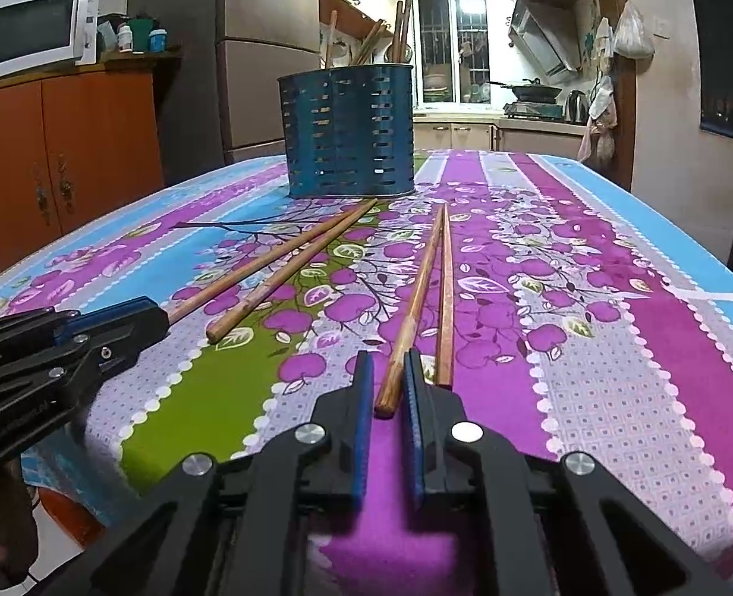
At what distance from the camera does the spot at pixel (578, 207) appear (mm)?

~315 mm.

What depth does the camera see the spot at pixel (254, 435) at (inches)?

~4.4 in.

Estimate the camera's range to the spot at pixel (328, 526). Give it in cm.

~8.1 cm.

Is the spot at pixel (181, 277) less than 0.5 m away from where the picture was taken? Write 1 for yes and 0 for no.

1

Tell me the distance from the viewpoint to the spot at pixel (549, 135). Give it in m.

~1.426 m.

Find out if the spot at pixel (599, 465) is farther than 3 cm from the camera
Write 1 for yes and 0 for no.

1

